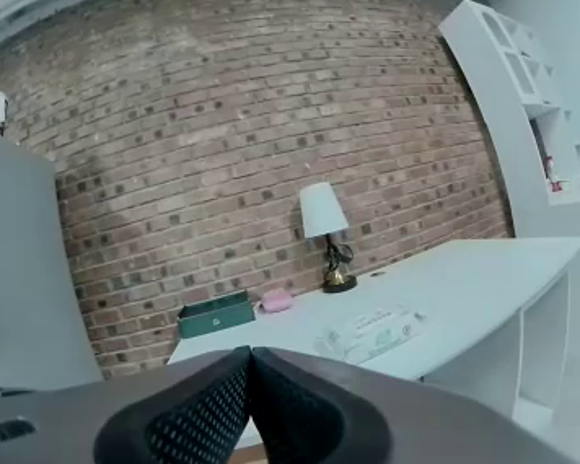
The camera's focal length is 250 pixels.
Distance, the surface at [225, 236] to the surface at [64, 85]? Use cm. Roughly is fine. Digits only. 108
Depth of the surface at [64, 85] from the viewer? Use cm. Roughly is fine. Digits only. 75
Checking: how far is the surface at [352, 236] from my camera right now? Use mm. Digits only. 1058
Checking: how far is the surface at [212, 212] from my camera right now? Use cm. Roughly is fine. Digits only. 92
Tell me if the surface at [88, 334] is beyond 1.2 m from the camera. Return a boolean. false
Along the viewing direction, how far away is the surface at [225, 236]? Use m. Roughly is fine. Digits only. 0.93
